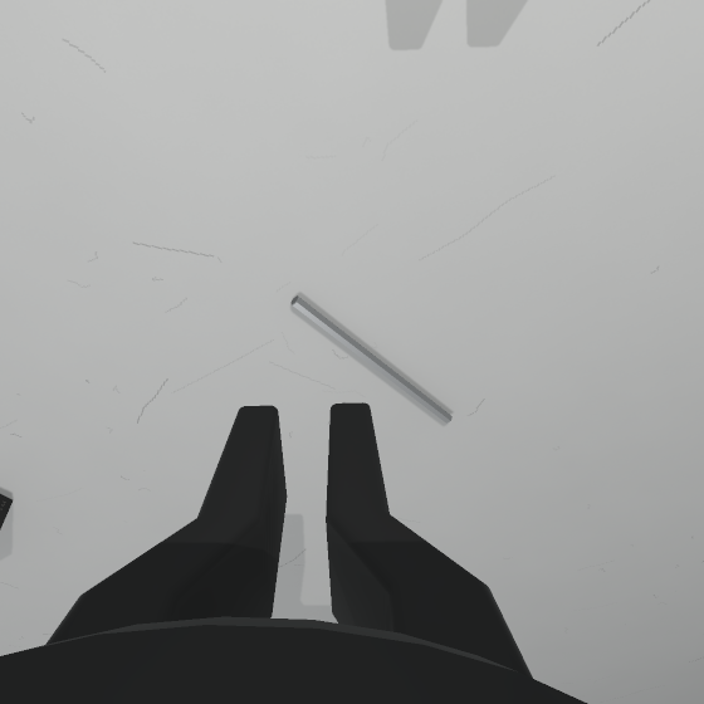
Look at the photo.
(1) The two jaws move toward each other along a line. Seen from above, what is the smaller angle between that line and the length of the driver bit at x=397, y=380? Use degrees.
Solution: 48
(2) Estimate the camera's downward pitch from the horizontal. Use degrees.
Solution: 48
